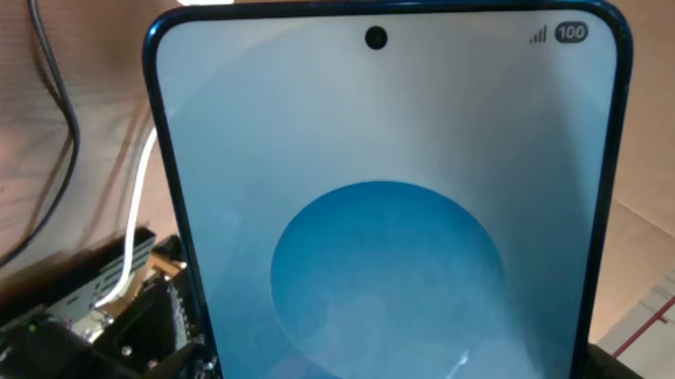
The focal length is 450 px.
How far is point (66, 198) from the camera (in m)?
0.432
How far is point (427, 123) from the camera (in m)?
0.074
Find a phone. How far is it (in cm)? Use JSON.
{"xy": [389, 130], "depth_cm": 7.4}
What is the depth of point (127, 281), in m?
0.597
